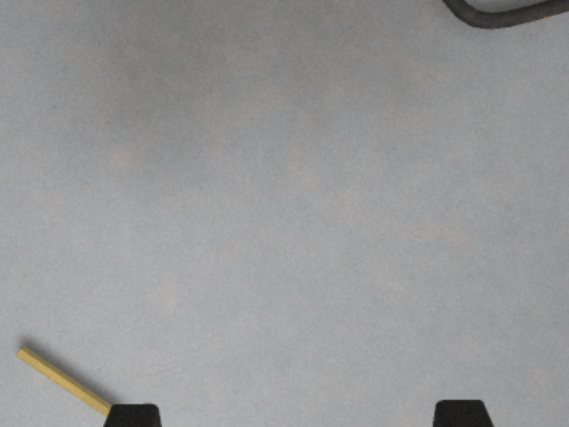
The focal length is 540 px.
distance from camera to the spot at (x=270, y=56)? Answer in mm.
213
Given 90 millimetres, is the spot at (x=414, y=413) nearer the camera than that? (yes/no)
no
From this vantage point, how far off is the spot at (x=535, y=149)? Answer in mm.
226
Between the spot at (x=270, y=56) and the spot at (x=379, y=17), how far is it? Answer in mm.
48
I want to know how far the spot at (x=535, y=149) is from the spot at (x=416, y=148). Answer in mm.
52
How far back from the lens is the spot at (x=379, y=17)? Answer in mm.
222
what is distance of the spot at (x=283, y=311) to the camera
Answer in mm.
201
The spot at (x=485, y=250) is how far from the camera? Answer in mm.
217
